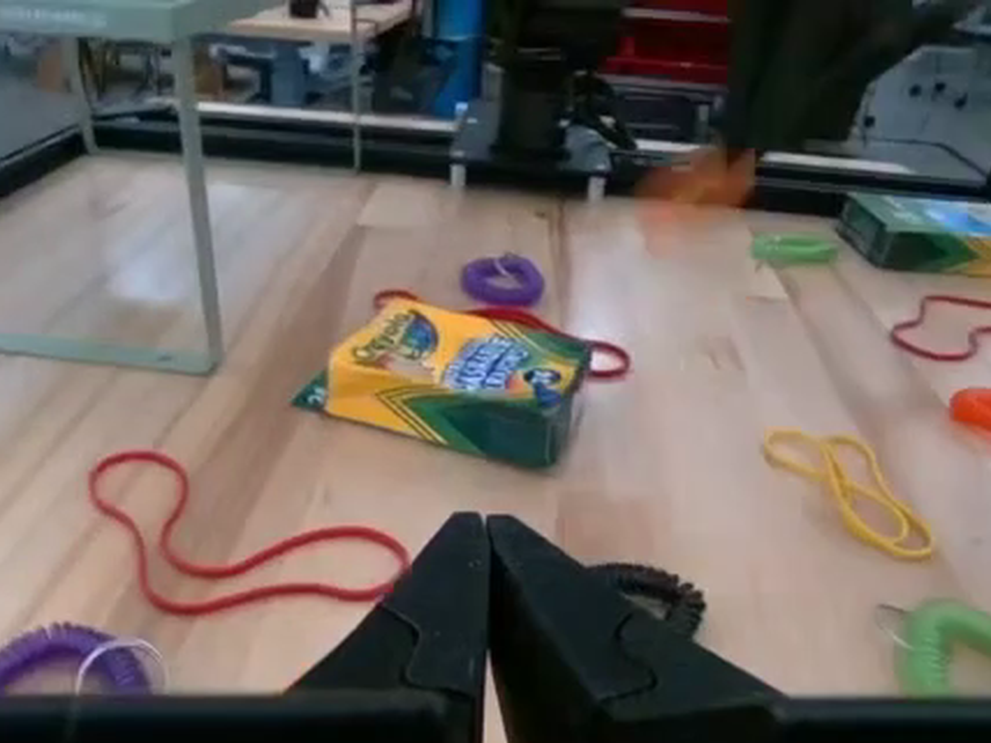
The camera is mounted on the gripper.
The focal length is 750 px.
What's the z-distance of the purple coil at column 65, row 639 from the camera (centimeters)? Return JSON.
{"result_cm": 21.8}
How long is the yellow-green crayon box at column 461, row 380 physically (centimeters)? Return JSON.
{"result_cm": 10.2}
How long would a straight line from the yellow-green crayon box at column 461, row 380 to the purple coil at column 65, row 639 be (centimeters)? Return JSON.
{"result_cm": 17.1}
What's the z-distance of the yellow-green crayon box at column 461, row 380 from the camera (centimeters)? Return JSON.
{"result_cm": 30.7}
